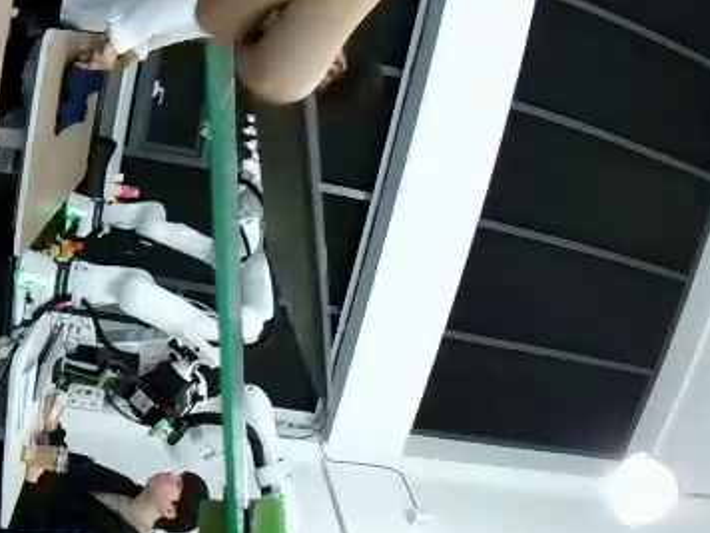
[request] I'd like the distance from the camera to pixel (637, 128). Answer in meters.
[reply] Somewhere near 5.247 meters.
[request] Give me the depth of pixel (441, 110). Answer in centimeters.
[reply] Pixel (441, 110) sits about 479.8 centimeters away.
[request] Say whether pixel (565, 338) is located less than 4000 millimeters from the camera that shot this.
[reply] no
